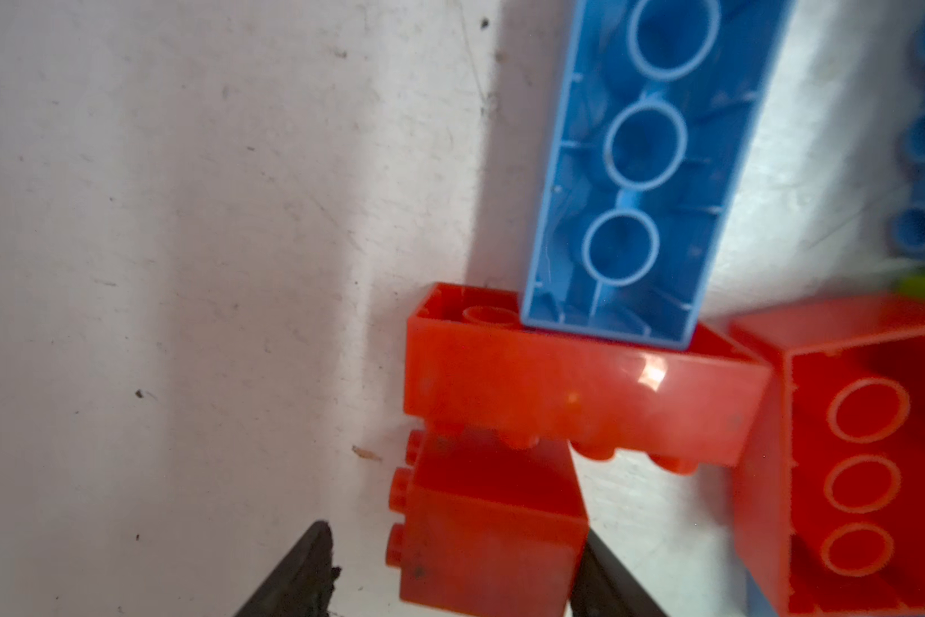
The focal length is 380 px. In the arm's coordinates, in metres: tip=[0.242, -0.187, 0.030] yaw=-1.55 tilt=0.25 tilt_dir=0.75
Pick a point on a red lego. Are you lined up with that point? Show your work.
Red lego: at (491, 543)
Going straight down, the gripper lands at: (446, 549)
Offset right in the image: about 0.011 m
Offset up in the image: about 0.014 m
Image right, in the arm's axes = (cos(yaw), sin(yaw)) = (cos(-1.55), sin(-1.55)) = (0.021, -1.000)
Image up, in the arm's axes = (-sin(yaw), cos(yaw)) = (1.000, 0.021)
Move = offset right * image right + offset up * image up = 0.011 * (0.021, -1.000) + 0.014 * (1.000, 0.021) = (0.014, -0.011) m
Target = tip + move = (0.242, -0.187) + (0.014, -0.011) = (0.256, -0.198) m
Length of the move = sqrt(0.014^2 + (-0.011)^2) = 0.018 m
Lined up (within 0.02 m)? 0.018 < 0.02, so yes
